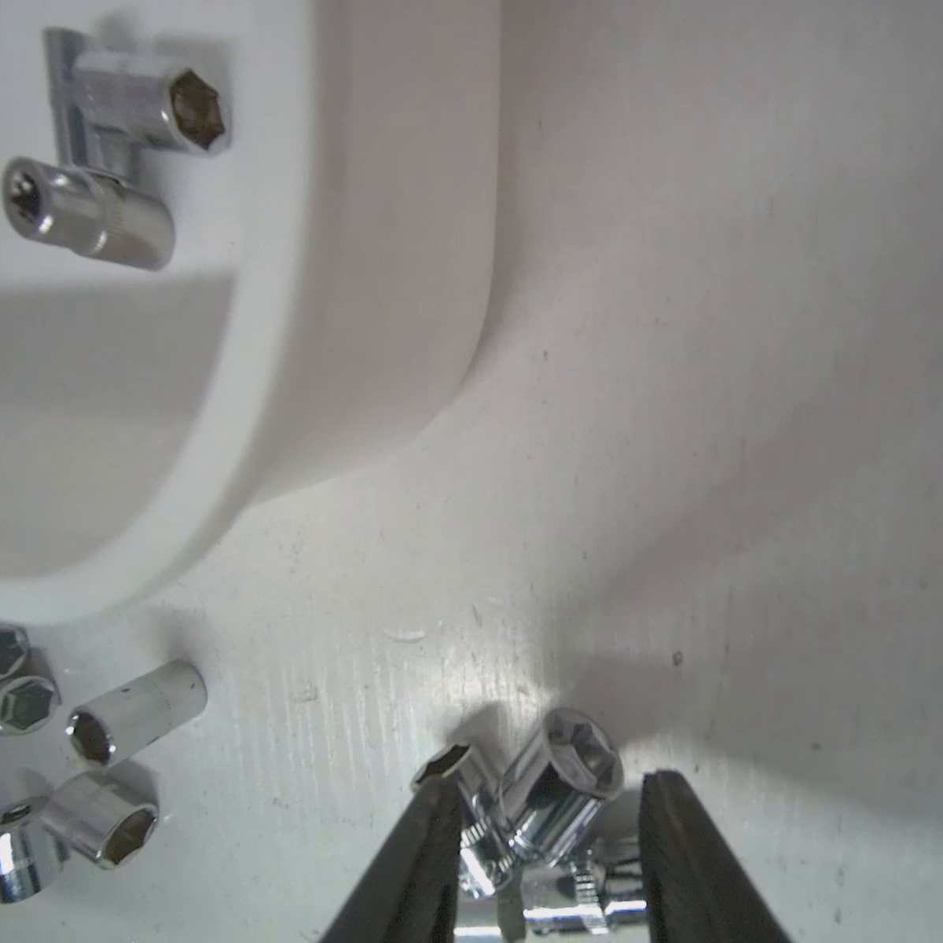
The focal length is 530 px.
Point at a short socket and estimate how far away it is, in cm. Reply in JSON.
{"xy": [98, 816], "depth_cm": 15.4}
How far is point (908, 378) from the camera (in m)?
0.09
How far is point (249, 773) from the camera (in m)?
0.15
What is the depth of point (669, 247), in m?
0.09
